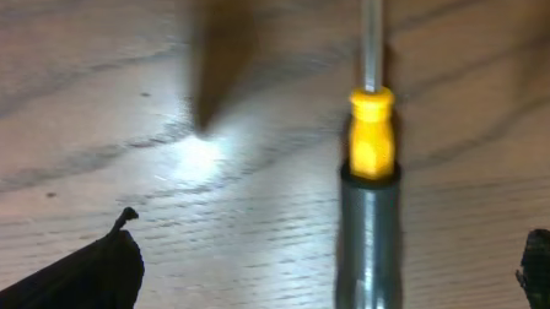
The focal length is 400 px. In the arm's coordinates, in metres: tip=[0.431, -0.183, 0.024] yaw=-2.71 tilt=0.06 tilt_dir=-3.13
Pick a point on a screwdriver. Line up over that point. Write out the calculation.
Screwdriver: at (368, 161)
Where the gripper would land: (322, 181)
Offset right in the image ≈ 0.012 m
Offset up in the image ≈ 0.016 m
Image right, in the arm's axes = (cos(yaw), sin(yaw)) = (cos(-2.71), sin(-2.71)) = (-0.908, -0.418)
Image up, in the arm's axes = (-sin(yaw), cos(yaw)) = (0.418, -0.908)
Move = offset right × image right + offset up × image up = 0.012 × (-0.908, -0.418) + 0.016 × (0.418, -0.908) = (-0.004, -0.020) m
New position = tip + move = (0.431, -0.183) + (-0.004, -0.020) = (0.427, -0.203) m
Length of the move = √((-0.004)² + (-0.020)²) = 0.02040 m
Lined up to begin with (within 0.02 m)? 0.02040 ≥ 0.02, so no
